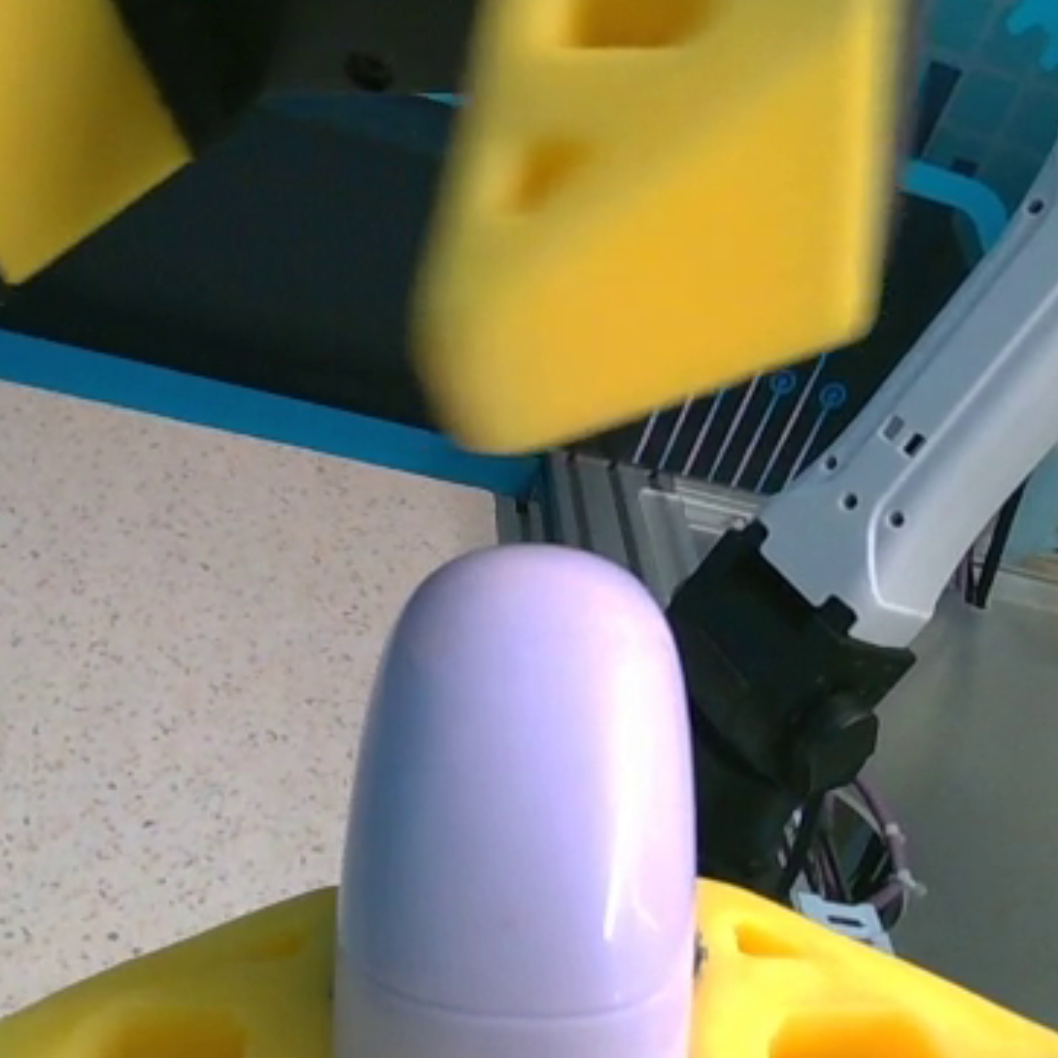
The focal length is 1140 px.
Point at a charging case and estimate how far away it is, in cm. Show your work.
Pixel: (514, 832)
Edge pixels: (342, 891), (695, 891)
Apparent size = 695 − 342 = 353 px
Actual size ≈ 1.9 cm
Distance = focal length × actual size / apparent size = 1140 × 1.9 / 353 = 6.1 cm
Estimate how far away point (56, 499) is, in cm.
57.4
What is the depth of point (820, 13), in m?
0.070
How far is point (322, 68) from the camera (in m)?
0.154
